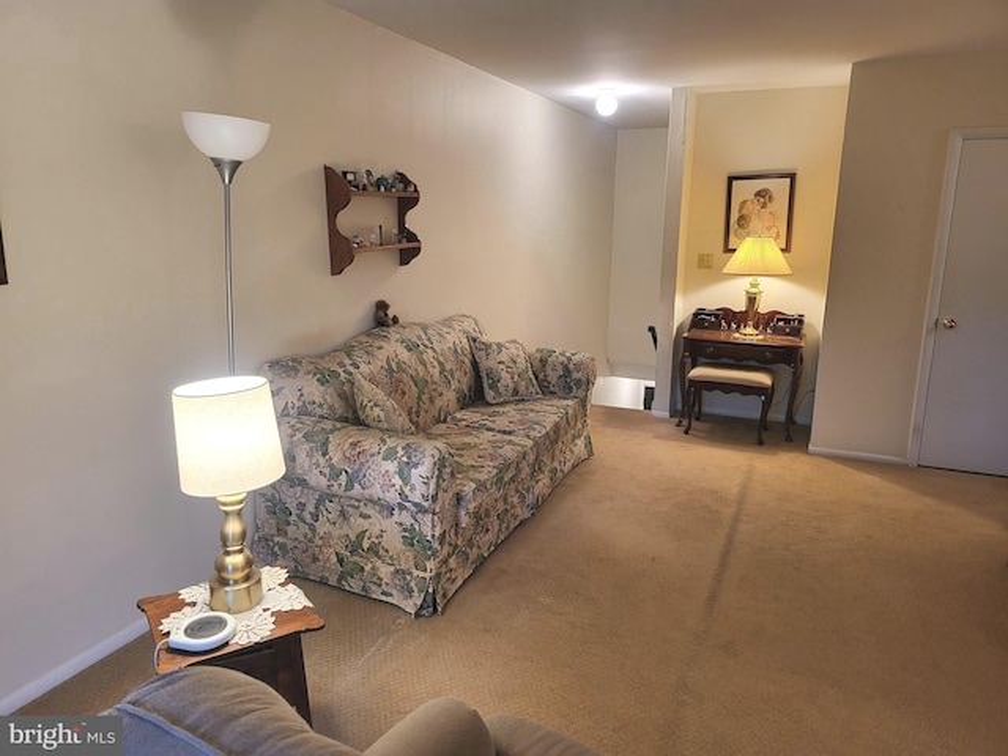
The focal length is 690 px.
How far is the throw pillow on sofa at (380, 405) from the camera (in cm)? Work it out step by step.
Edge pixels: (352, 379), (415, 432)
Real size ≈ 34.6 cm
Size in the image = √((415 − 352)² + (432 − 379)²) = 82 px
Depth = focal length × real size ÷ size in the image = 690 × 34.6 ÷ 82 = 291.1 cm
